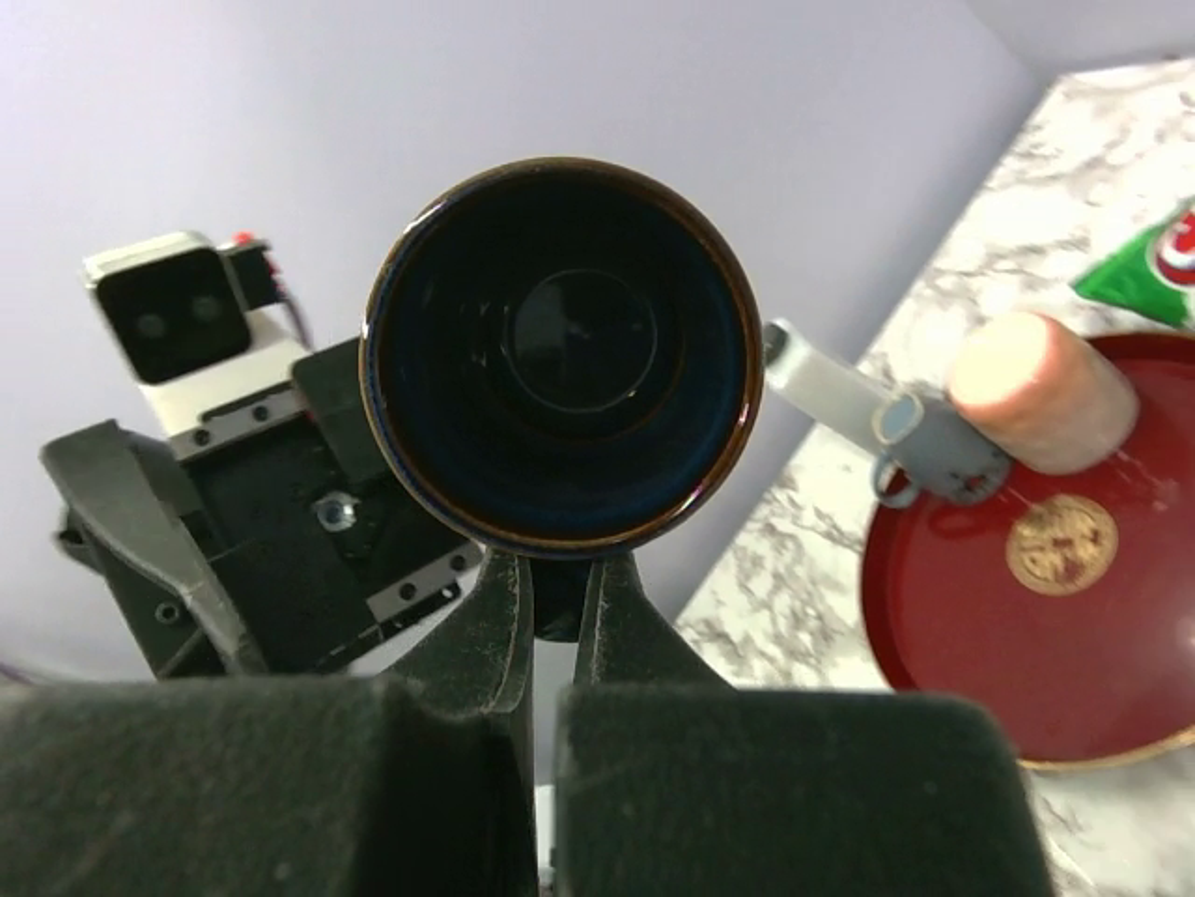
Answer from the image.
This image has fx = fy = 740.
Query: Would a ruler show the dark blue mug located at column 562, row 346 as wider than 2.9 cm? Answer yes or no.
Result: yes
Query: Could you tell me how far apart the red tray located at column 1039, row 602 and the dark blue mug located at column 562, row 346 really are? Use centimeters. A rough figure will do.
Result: 47
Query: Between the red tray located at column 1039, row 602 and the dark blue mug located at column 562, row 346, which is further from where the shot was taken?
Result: red tray
